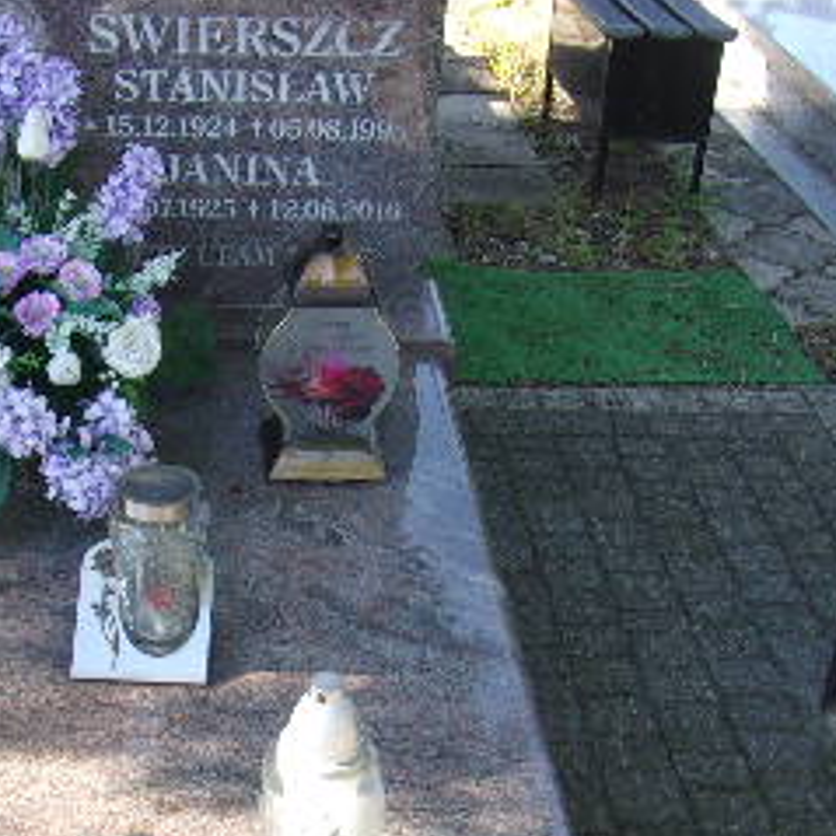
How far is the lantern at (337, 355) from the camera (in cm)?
223.2
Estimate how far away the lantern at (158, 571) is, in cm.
188.6
